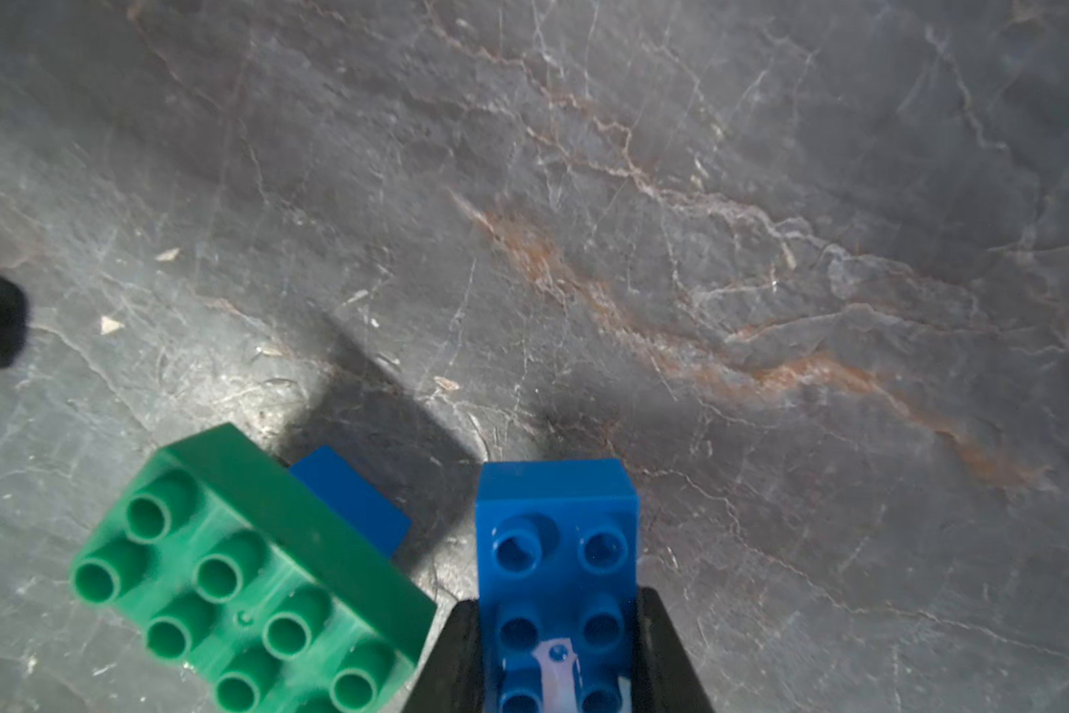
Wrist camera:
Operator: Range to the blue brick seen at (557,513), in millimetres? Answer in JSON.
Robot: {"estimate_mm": 86}
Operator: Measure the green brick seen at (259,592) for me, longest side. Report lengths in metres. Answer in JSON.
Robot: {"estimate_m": 0.061}
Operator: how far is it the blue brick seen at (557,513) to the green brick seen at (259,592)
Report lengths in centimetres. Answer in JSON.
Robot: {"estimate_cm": 6.0}
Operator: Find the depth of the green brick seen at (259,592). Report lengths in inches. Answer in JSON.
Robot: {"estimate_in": 3.4}
